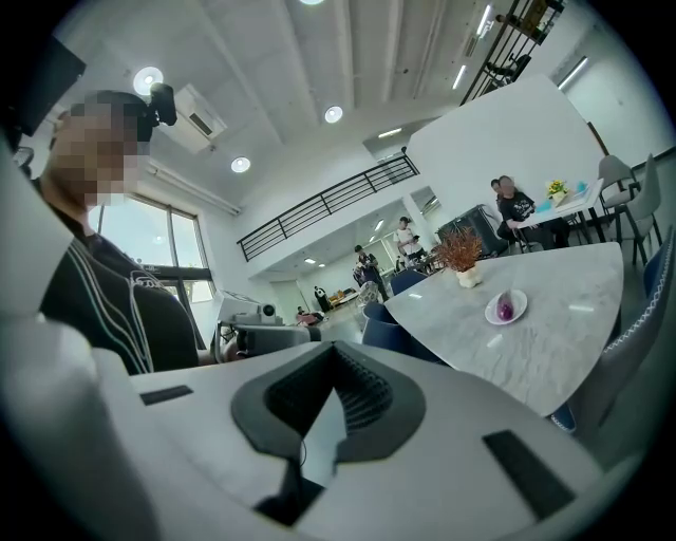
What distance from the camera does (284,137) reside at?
4549 mm

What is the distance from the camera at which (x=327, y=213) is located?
4.82 metres

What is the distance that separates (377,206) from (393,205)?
0.62 m

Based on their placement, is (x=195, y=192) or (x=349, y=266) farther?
(x=349, y=266)

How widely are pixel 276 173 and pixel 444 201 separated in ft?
17.98

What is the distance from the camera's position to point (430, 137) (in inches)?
122.41

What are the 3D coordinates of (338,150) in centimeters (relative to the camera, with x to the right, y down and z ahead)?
(7.3, -395.7, 470.7)

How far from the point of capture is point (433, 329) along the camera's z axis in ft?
1.64

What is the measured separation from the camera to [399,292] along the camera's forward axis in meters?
1.44

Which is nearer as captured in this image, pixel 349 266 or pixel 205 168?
pixel 205 168

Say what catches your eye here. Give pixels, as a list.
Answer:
- dish [492, 312]

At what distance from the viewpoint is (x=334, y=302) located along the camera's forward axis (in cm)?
739.7

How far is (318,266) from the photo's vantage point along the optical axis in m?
7.41

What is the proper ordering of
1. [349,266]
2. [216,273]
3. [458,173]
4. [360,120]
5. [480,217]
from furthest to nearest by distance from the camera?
1. [349,266]
2. [360,120]
3. [216,273]
4. [458,173]
5. [480,217]

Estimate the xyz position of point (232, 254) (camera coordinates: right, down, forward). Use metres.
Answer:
(-3.329, -0.434, 4.626)

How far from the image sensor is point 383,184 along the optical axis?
461.1 centimetres

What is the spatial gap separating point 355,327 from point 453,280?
3.03m

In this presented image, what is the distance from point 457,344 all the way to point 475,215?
3.55 metres
